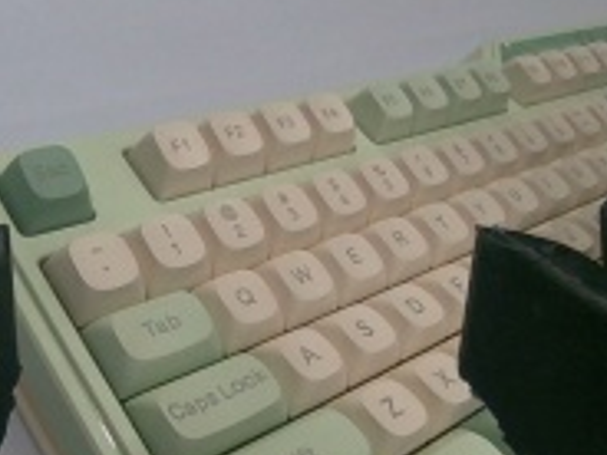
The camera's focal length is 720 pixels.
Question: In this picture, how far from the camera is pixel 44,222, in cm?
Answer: 15.8 centimetres.

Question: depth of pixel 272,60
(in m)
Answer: 0.317 metres.

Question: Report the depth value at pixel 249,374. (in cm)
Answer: 15.1 centimetres.

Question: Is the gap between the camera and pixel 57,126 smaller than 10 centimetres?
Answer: No.

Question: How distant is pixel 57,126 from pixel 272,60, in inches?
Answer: 4.5 inches.

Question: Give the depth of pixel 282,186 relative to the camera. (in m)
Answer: 0.194 metres.

